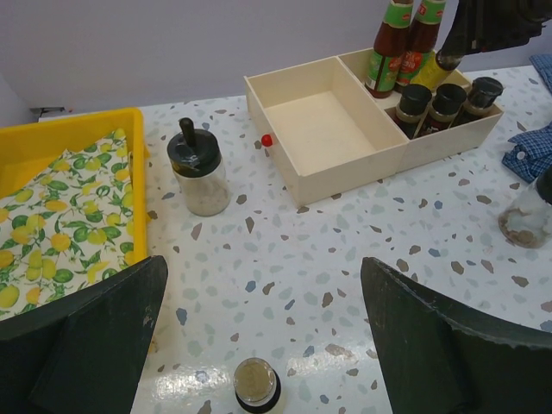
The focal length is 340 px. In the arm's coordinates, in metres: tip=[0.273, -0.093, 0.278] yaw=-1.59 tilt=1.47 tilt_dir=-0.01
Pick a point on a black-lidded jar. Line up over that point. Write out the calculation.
Black-lidded jar: pixel (417, 97)
Going straight down, the gripper lands at: (276, 375)
Offset right in the picture ≈ 0.192 m
Offset up in the picture ≈ 0.326 m
Picture right, in the arm's axes = (cos(yaw), sin(yaw)) = (cos(-1.59), sin(-1.59)) = (-0.019, -1.000)
Picture up, in the arm's axes = (-sin(yaw), cos(yaw)) = (1.000, -0.019)
Move = offset right * picture right + offset up * picture up = 0.192 * (-0.019, -1.000) + 0.326 * (1.000, -0.019) = (0.322, -0.198) m
New position = tip + move = (0.273, -0.093) + (0.322, -0.198) = (0.595, -0.291) m
Length of the move = sqrt(0.322^2 + (-0.198)^2) = 0.378 m
Lined up to begin with (within 0.02 m)? 0.378 >= 0.02, so no
